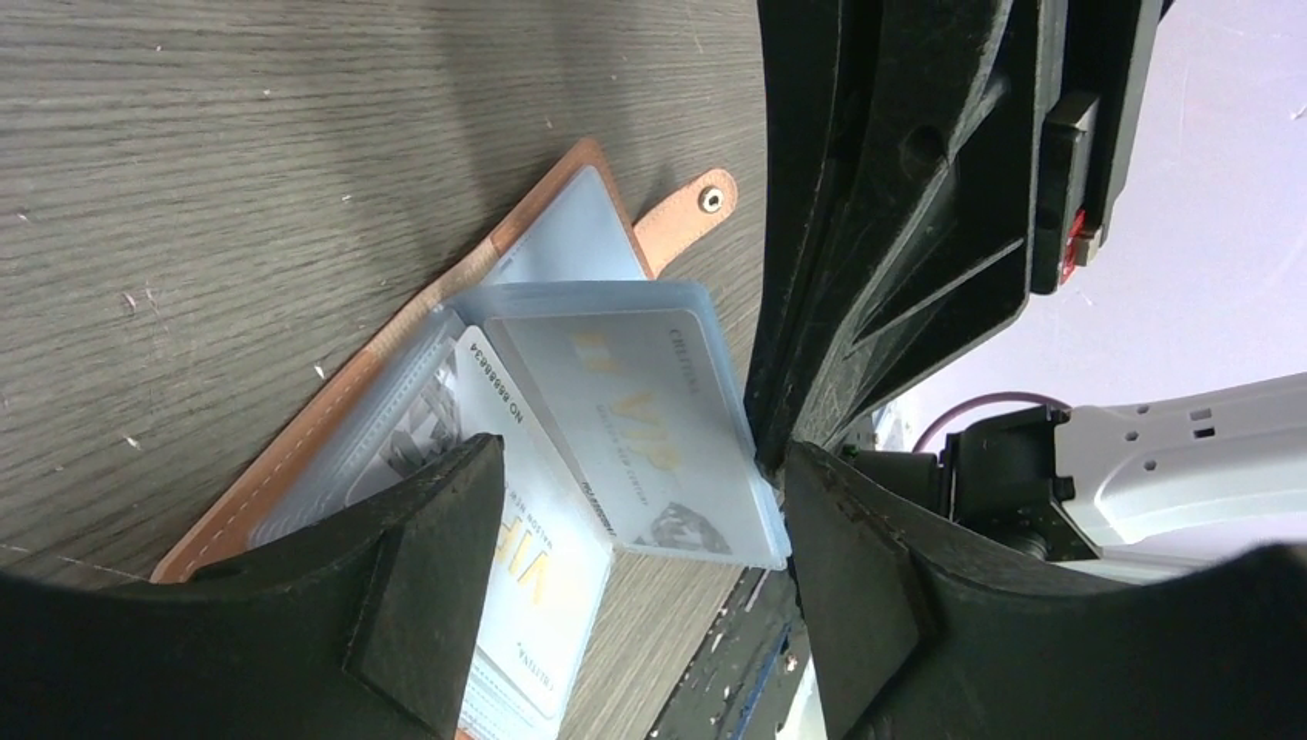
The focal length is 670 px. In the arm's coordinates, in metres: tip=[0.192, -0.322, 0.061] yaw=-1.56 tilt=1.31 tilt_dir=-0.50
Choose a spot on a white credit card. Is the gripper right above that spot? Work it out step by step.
White credit card: pixel (551, 563)
Where the gripper would land: (528, 454)
Gap right in the image: about 0.010 m
Gap up in the image: about -0.028 m
Image right, in the arm's axes = (cos(yaw), sin(yaw)) = (cos(-1.56), sin(-1.56)) = (0.011, -1.000)
Image up, in the arm's axes = (-sin(yaw), cos(yaw)) = (1.000, 0.011)
Move = gap right * image right + gap up * image up = 0.010 * (0.011, -1.000) + (-0.028) * (1.000, 0.011) = (-0.028, -0.010) m
Goal = tip + move = (0.192, -0.322) + (-0.028, -0.010) = (0.164, -0.332) m
Length of the move = sqrt((-0.028)^2 + (-0.010)^2) = 0.030 m
Lined up (within 0.02 m)? 0.030 >= 0.02, so no
